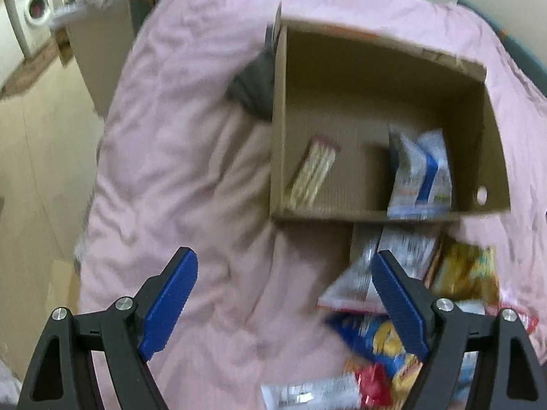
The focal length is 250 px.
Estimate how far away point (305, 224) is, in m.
0.26
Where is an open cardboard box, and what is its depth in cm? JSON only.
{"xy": [488, 151], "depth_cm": 25.2}
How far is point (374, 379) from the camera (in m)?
0.15
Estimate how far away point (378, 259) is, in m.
0.11
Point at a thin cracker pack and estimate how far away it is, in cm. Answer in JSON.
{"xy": [313, 173], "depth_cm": 28.4}
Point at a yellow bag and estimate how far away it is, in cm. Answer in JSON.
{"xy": [466, 272], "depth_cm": 22.0}
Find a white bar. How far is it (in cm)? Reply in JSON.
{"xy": [309, 400], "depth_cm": 16.1}
